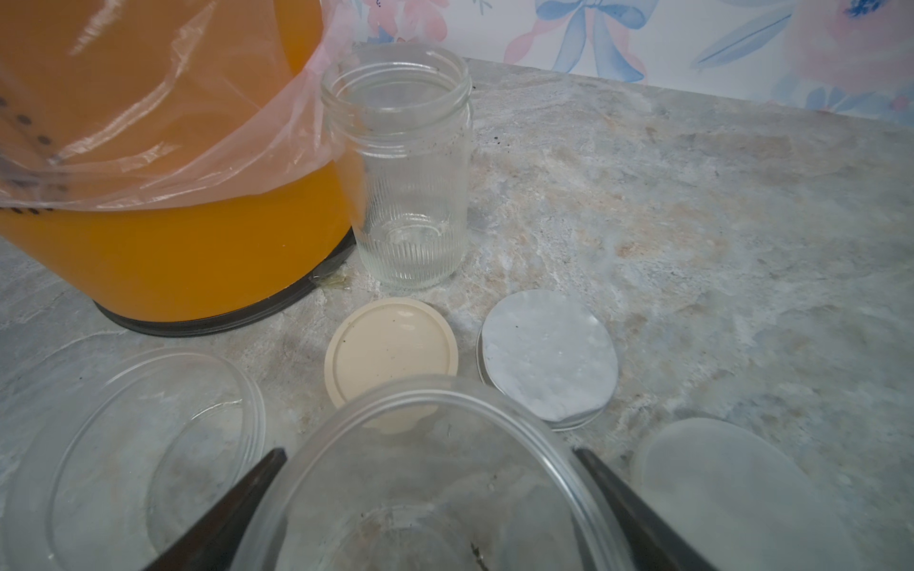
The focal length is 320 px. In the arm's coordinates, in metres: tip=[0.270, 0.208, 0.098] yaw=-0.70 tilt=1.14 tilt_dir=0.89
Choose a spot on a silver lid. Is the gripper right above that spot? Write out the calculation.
Silver lid: at (548, 355)
Going straight down, the gripper lands at: (444, 507)
Offset right in the picture ~ 0.065 m
Offset up in the picture ~ 0.073 m
Picture right, in the arm's axes = (cos(yaw), sin(yaw)) = (cos(-0.70), sin(-0.70)) = (0.765, -0.644)
Picture up, in the arm's axes = (-sin(yaw), cos(yaw)) = (0.644, 0.765)
Move = offset right * picture right + offset up * picture up = 0.065 * (0.765, -0.644) + 0.073 * (0.644, 0.765) = (0.097, 0.014) m
New position = tip + move = (0.270, 0.208) + (0.097, 0.014) = (0.367, 0.222) m
Length of the move = sqrt(0.097**2 + 0.014**2) = 0.098 m
Lined up (within 0.02 m)? 0.098 >= 0.02, so no
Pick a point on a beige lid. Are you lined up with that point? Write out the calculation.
Beige lid: at (391, 350)
Going straight down, the gripper lands at: (444, 507)
Offset right in the picture ~ -0.033 m
Offset up in the picture ~ 0.074 m
Picture right, in the arm's axes = (cos(yaw), sin(yaw)) = (cos(-0.70), sin(-0.70)) = (0.765, -0.644)
Picture up, in the arm's axes = (-sin(yaw), cos(yaw)) = (0.644, 0.765)
Move = offset right * picture right + offset up * picture up = -0.033 * (0.765, -0.644) + 0.074 * (0.644, 0.765) = (0.022, 0.078) m
New position = tip + move = (0.270, 0.208) + (0.022, 0.078) = (0.292, 0.286) m
Length of the move = sqrt(0.022**2 + 0.078**2) = 0.081 m
Lined up (within 0.02 m)? 0.081 >= 0.02, so no
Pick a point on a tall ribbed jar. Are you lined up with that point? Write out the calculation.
Tall ribbed jar: at (412, 198)
Going straight down, the gripper lands at: (444, 507)
Offset right in the picture ~ -0.016 m
Offset up in the picture ~ 0.121 m
Picture right, in the arm's axes = (cos(yaw), sin(yaw)) = (cos(-0.70), sin(-0.70)) = (0.765, -0.644)
Picture up, in the arm's axes = (-sin(yaw), cos(yaw)) = (0.644, 0.765)
Move = offset right * picture right + offset up * picture up = -0.016 * (0.765, -0.644) + 0.121 * (0.644, 0.765) = (0.066, 0.103) m
New position = tip + move = (0.270, 0.208) + (0.066, 0.103) = (0.336, 0.311) m
Length of the move = sqrt(0.066**2 + 0.103**2) = 0.122 m
Lined up (within 0.02 m)? 0.122 >= 0.02, so no
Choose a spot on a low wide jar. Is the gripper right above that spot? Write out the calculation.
Low wide jar: at (134, 446)
Going straight down, the gripper lands at: (444, 507)
Offset right in the picture ~ -0.177 m
Offset up in the picture ~ 0.025 m
Picture right, in the arm's axes = (cos(yaw), sin(yaw)) = (cos(-0.70), sin(-0.70)) = (0.765, -0.644)
Picture up, in the arm's axes = (-sin(yaw), cos(yaw)) = (0.644, 0.765)
Move = offset right * picture right + offset up * picture up = -0.177 * (0.765, -0.644) + 0.025 * (0.644, 0.765) = (-0.119, 0.133) m
New position = tip + move = (0.270, 0.208) + (-0.119, 0.133) = (0.151, 0.341) m
Length of the move = sqrt((-0.119)**2 + 0.133**2) = 0.178 m
Lined up (within 0.02 m)? 0.178 >= 0.02, so no
